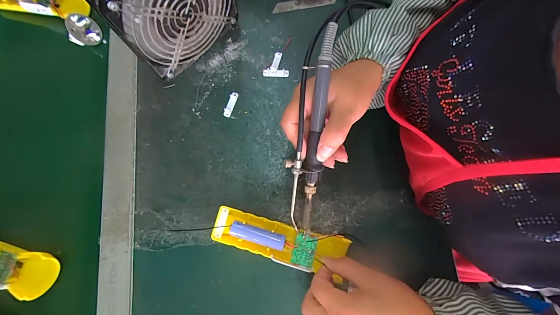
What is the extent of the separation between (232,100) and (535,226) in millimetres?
332

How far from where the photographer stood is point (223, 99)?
36.5cm

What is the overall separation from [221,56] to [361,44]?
0.678 feet

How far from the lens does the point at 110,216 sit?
331 mm

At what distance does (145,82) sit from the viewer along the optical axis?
14.75 inches

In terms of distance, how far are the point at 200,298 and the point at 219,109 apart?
0.243 m

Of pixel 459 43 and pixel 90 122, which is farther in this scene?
pixel 90 122

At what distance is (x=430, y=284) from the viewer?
265 mm

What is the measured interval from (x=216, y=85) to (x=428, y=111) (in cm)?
27.3

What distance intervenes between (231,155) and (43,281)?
10.58 inches

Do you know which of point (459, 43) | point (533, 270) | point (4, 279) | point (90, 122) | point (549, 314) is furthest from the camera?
point (90, 122)

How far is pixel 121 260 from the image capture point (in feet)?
1.050

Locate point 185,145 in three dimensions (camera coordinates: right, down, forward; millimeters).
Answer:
(-130, -17, 353)

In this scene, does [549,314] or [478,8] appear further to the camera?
[549,314]

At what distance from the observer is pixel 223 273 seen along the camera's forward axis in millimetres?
314

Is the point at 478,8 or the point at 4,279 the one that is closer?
the point at 478,8

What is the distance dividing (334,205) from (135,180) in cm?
26.7

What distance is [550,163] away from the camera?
0.525 feet

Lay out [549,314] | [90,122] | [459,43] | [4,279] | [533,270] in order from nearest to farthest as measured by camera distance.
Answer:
[533,270] → [459,43] → [549,314] → [4,279] → [90,122]

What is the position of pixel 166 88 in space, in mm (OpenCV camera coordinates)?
(-164, -99, 370)

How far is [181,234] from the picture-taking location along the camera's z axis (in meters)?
0.326

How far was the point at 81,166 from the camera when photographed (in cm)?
55.7

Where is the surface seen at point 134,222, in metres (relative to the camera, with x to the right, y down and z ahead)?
(-0.188, 0.084, 0.331)
